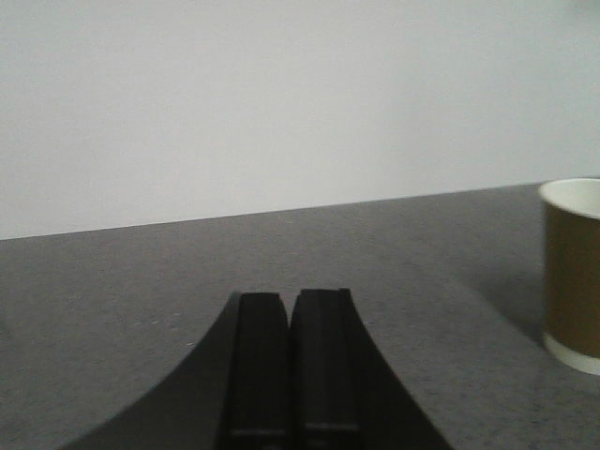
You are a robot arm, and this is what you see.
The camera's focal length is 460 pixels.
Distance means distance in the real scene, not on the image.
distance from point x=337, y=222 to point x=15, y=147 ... 17.6 inches
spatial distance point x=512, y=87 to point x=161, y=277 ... 22.9 inches
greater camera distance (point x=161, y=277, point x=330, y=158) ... point x=330, y=158
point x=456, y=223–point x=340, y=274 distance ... 8.5 inches
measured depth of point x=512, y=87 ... 28.1 inches
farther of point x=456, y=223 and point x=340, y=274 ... point x=456, y=223
